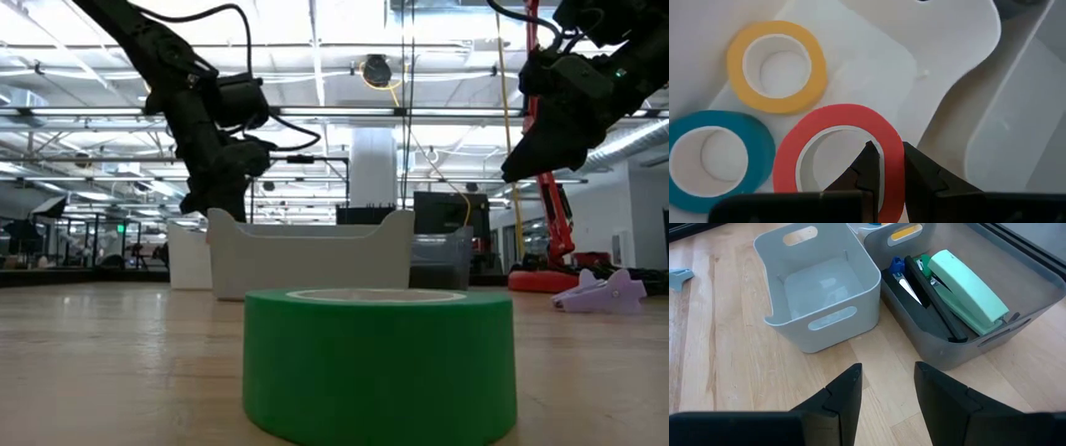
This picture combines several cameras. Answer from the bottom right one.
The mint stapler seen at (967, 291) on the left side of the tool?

No.

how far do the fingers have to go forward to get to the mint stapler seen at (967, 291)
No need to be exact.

15 cm.

